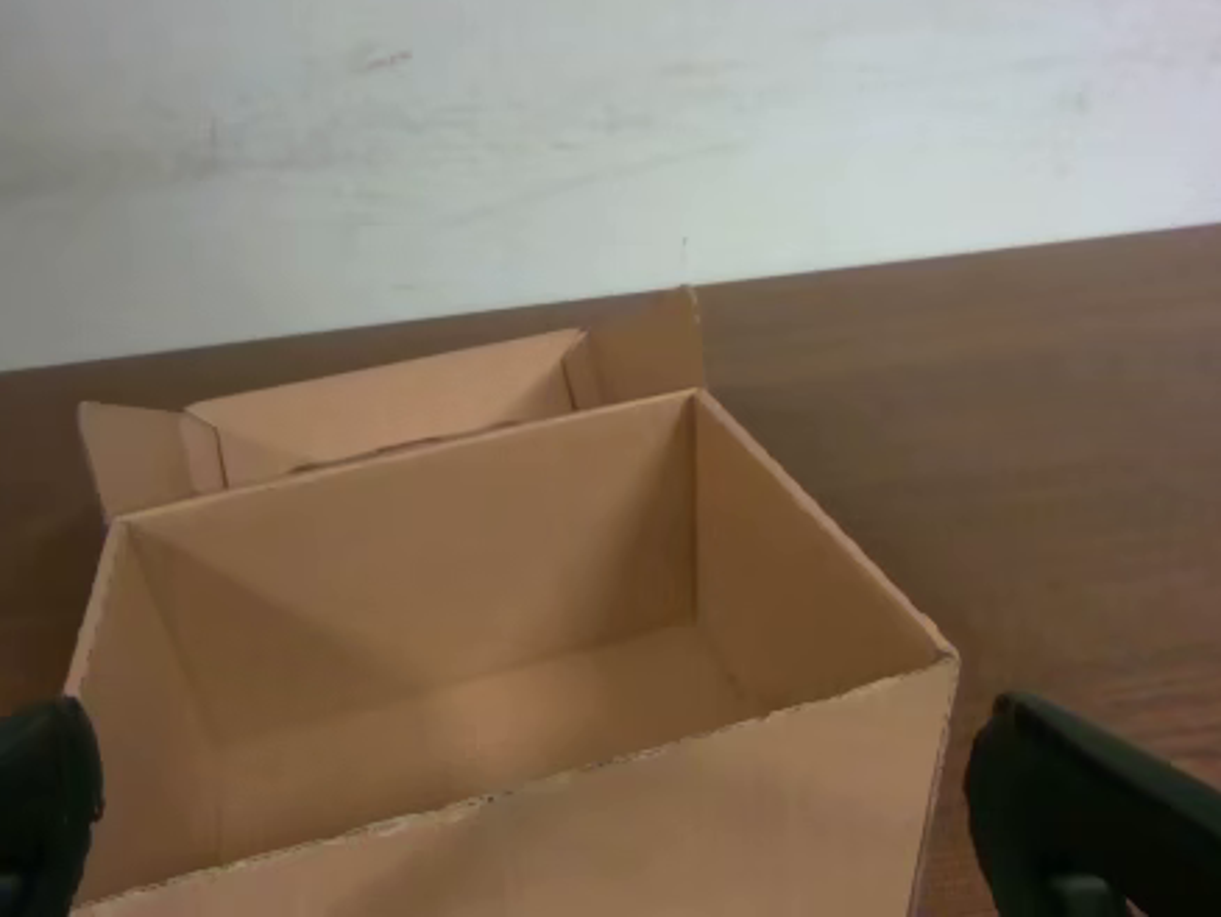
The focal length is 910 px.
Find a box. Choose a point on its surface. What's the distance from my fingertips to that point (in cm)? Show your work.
Where the fingertips would meet: at (540, 738), depth ≈ 9.5 cm
Box: at (505, 670), depth ≈ 33.5 cm
Ahead = object depth - fingertip depth = 33.5 - 9.5 = 24.0 cm
Right of the fingertips ≈ -1.5 cm
Down from the fingertips ≈ 6.0 cm
Total distance = √(ahead² + right² + down²) = √(24.0² + (-1.5)² + 6.0²) = 24.8 cm
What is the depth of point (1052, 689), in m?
0.30
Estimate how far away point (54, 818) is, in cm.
8.7
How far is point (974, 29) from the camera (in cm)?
56.8
